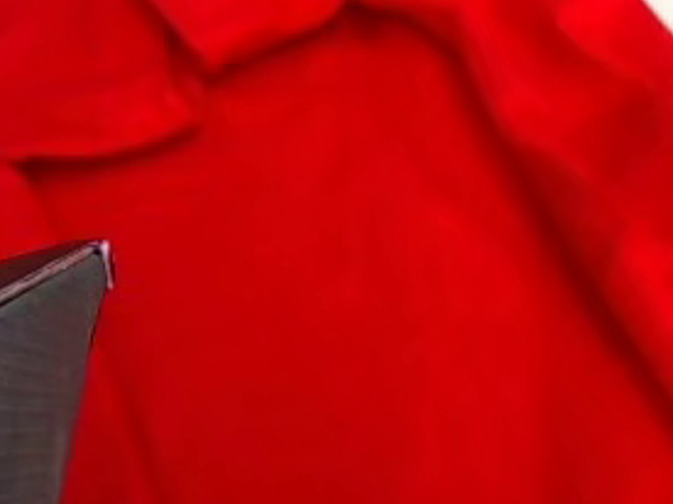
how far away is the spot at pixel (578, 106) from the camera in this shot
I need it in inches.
8.7 inches
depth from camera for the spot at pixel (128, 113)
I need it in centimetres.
24.2 centimetres
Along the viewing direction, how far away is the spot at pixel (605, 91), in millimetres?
221 millimetres
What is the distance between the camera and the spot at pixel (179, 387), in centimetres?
19.4 centimetres
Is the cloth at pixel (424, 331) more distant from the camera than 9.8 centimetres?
yes
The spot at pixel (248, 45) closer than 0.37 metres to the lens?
yes
